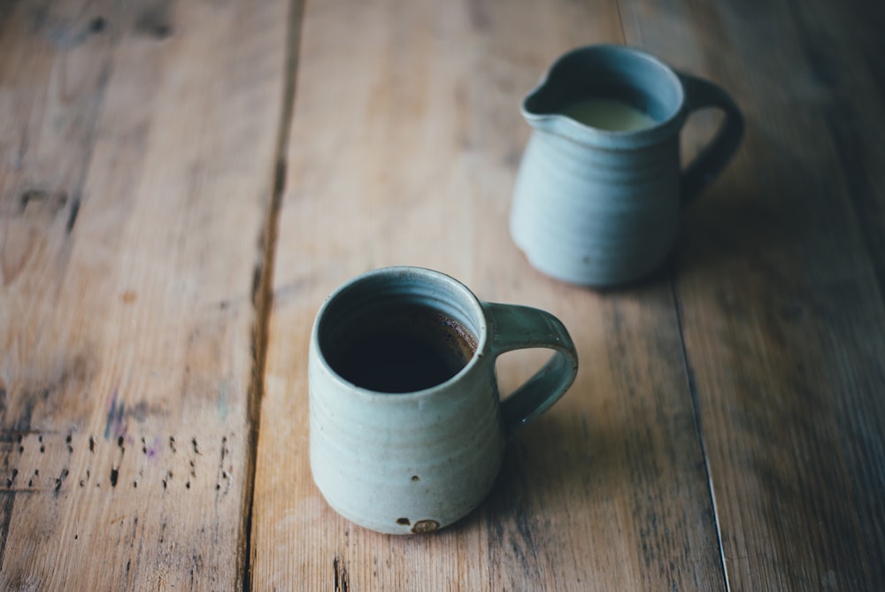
Measured point to point, the mug rim near (402, 272) and the small milk pitcher near (611, 164) are 13cm apart.
To fit around the mug rim, the fingers should spread 7cm.
The true width of the small milk pitcher is 10cm.
